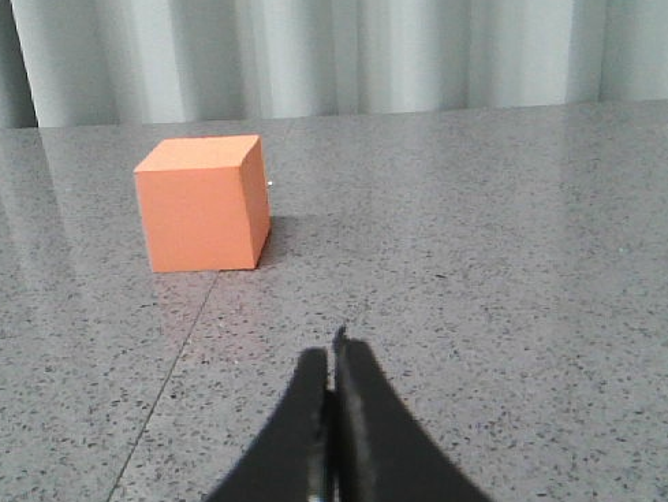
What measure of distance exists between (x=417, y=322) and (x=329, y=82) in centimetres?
43.4

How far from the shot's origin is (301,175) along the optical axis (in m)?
0.524

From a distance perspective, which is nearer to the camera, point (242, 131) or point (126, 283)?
point (126, 283)

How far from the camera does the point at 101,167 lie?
0.575m

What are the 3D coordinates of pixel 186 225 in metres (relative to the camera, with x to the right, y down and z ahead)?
(-0.082, -0.015, 0.374)

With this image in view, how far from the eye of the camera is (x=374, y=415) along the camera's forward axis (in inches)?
3.52

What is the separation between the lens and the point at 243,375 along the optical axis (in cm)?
29.3

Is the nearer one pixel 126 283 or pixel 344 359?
pixel 344 359

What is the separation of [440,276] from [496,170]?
7.06 inches

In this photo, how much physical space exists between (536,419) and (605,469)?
0.099 ft

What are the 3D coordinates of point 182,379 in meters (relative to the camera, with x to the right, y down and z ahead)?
(-0.065, 0.055, 0.292)

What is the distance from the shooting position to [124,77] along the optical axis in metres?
0.715

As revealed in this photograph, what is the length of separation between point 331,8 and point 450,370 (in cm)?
48.4

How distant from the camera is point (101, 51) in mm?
714

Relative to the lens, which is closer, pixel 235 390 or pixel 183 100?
pixel 235 390

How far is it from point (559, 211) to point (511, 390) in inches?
7.59

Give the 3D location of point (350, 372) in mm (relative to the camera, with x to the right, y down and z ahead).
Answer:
(2, 18, 101)

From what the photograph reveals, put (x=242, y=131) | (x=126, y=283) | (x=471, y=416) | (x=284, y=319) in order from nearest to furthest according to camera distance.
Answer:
1. (x=471, y=416)
2. (x=284, y=319)
3. (x=126, y=283)
4. (x=242, y=131)

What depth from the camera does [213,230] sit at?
0.375 m

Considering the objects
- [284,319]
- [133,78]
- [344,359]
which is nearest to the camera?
[344,359]

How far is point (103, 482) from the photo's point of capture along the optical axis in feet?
0.793

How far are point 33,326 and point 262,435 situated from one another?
293 millimetres

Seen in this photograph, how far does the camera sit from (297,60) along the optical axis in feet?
2.227
